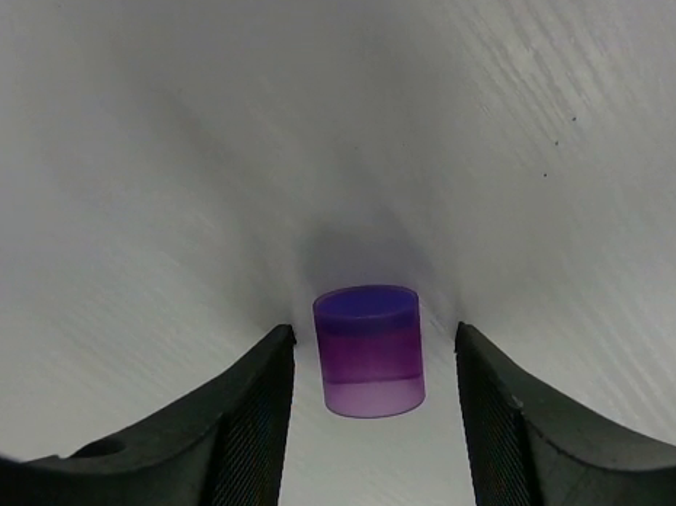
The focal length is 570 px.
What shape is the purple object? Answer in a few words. A short cylinder
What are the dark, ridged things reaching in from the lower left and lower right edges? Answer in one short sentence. They are the fingers of the gripper.
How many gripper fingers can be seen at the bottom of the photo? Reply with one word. Two
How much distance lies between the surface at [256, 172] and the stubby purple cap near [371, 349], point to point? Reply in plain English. Estimated: 0.050 metres.
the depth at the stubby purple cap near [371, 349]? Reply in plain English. Looks like 0.137 metres.
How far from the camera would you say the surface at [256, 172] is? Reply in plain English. Somewhere near 0.133 metres.
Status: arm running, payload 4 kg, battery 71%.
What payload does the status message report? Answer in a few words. 4 kg
